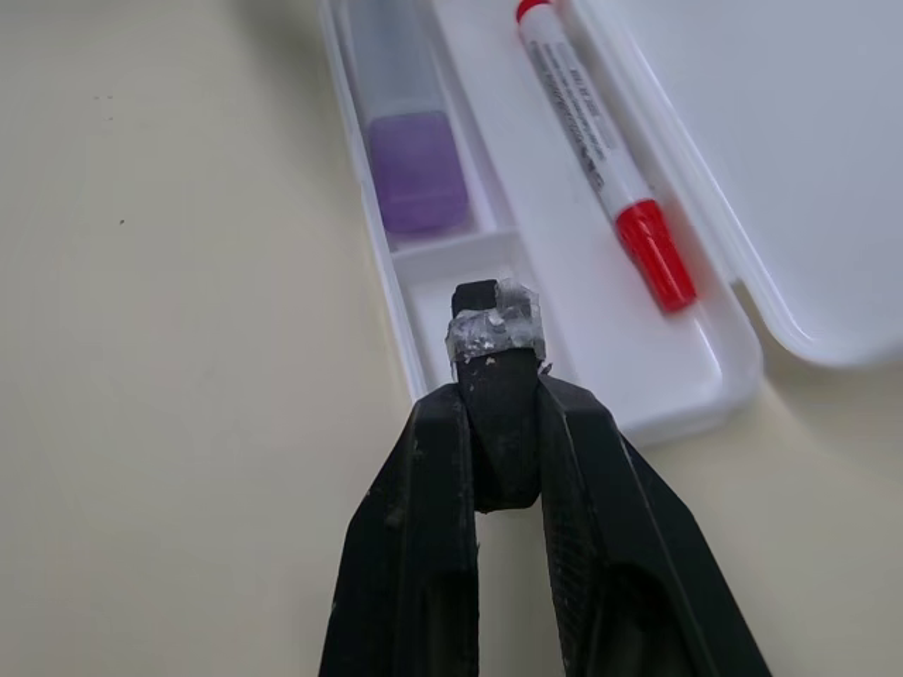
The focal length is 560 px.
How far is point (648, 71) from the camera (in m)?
0.17
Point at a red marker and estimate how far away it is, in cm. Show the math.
Location: (618, 184)
Opposite edges: (583, 164), (622, 144)
Size in the image = sqrt((622 - 583)^2 + (164 - 144)^2) = 44 px
Real size: about 1.3 cm
Depth = focal length * real size / size in the image = 560 * 1.3 / 44 = 16.5 cm
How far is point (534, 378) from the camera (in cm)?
9.4
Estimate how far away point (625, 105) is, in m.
0.17
